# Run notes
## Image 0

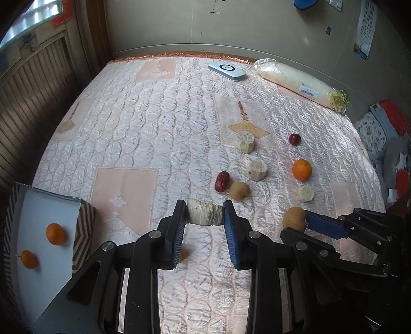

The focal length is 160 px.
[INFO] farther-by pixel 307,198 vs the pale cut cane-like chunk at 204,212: 91 mm
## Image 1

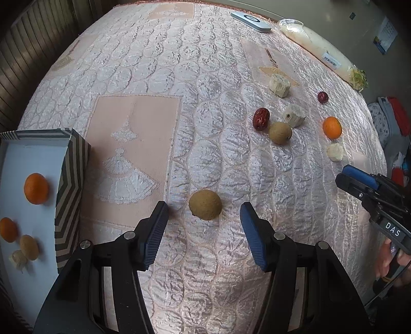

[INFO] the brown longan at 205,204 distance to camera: 112 mm
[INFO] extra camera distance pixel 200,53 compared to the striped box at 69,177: 92 mm
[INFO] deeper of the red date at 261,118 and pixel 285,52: pixel 285,52
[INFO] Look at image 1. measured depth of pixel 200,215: 114 mm
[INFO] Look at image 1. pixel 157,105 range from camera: 150 mm
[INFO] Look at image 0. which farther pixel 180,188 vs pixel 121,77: pixel 121,77
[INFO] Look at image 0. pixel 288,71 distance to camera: 318 mm
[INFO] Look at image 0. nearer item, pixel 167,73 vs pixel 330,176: pixel 330,176
